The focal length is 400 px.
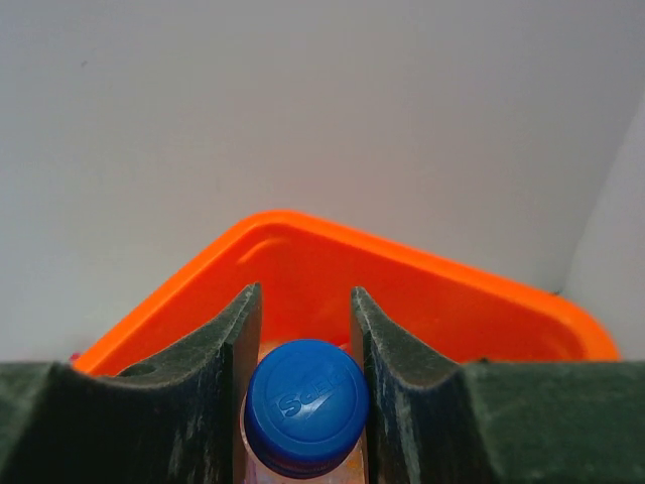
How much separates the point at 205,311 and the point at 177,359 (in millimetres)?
262

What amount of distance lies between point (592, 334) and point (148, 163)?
1.569 ft

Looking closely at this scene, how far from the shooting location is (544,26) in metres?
0.41

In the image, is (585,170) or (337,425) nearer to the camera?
(337,425)

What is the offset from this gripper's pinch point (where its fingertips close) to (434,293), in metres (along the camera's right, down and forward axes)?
(0.089, 0.018, 0.151)

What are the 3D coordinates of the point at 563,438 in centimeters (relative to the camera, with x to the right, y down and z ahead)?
(1.9, 1.5, 3.0)

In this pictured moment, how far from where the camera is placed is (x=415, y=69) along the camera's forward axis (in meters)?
0.43

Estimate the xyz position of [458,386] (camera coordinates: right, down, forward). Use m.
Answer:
(0.013, 0.014, 0.040)

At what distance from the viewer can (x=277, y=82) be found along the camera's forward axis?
432 millimetres

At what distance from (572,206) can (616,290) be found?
135 mm

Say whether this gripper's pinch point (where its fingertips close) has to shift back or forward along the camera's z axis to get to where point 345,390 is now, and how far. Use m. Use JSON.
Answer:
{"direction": "back", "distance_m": 0.054}

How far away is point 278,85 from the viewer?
43.3 cm

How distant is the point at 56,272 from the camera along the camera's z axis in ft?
1.93

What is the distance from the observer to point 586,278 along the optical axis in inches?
24.57

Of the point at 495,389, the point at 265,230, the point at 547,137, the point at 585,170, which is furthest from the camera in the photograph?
the point at 585,170

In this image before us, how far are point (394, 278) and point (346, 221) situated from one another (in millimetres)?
261

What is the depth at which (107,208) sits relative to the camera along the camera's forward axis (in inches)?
20.52

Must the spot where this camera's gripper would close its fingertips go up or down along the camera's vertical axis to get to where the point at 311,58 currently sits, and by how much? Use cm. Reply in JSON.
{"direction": "up", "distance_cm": 21.7}

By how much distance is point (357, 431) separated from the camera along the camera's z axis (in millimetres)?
90

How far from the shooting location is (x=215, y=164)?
49.2 cm

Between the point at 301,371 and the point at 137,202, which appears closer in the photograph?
the point at 301,371

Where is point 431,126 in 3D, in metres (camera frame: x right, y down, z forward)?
(0.130, -0.145, 0.481)

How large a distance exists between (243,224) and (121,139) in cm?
21.8

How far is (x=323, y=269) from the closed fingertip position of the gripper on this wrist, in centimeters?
20.7

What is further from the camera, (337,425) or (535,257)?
(535,257)

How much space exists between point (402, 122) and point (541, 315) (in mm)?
297

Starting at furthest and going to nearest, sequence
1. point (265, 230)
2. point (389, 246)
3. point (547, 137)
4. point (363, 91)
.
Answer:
point (547, 137) > point (363, 91) > point (265, 230) > point (389, 246)
